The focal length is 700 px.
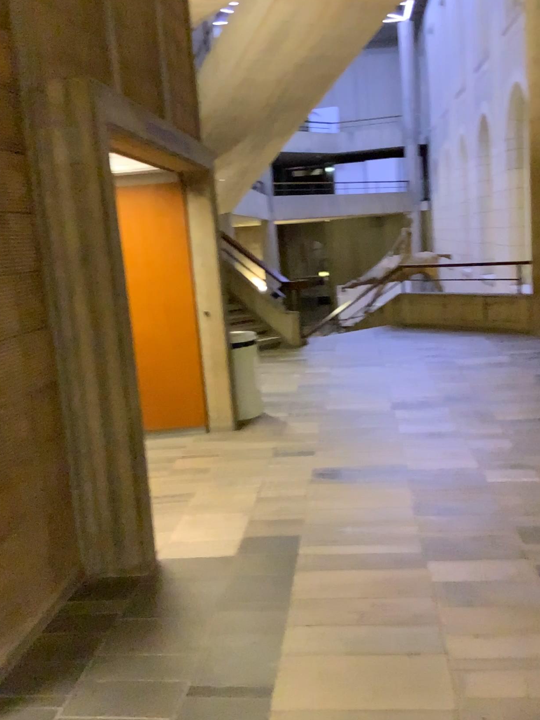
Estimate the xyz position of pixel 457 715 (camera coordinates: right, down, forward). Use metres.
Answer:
(0.58, 1.11, 2.20)

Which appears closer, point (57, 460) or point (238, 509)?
point (57, 460)

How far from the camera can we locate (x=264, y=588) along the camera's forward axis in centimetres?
309

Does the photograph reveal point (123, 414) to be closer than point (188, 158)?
Yes

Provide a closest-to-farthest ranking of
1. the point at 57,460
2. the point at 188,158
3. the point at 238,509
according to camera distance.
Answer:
the point at 57,460 < the point at 238,509 < the point at 188,158

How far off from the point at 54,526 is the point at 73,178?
5.00 feet

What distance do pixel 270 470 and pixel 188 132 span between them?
2286 mm

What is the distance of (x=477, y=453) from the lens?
4570 millimetres

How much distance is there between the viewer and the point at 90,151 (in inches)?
121

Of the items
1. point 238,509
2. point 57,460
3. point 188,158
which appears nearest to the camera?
point 57,460

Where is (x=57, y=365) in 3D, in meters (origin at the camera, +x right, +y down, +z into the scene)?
(-0.96, 0.02, 3.18)

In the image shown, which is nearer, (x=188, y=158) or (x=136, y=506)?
(x=136, y=506)

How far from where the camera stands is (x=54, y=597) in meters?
3.01

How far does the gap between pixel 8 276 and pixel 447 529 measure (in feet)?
7.84

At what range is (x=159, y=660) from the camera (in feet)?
8.56

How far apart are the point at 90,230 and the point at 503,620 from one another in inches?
92.0

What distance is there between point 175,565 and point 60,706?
102cm

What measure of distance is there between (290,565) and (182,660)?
819mm

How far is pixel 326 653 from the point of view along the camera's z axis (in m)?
2.56

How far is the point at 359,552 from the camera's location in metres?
3.37

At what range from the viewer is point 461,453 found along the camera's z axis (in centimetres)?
461

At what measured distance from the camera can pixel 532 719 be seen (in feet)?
7.07

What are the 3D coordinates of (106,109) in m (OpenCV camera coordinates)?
(-0.75, -1.14, 3.16)
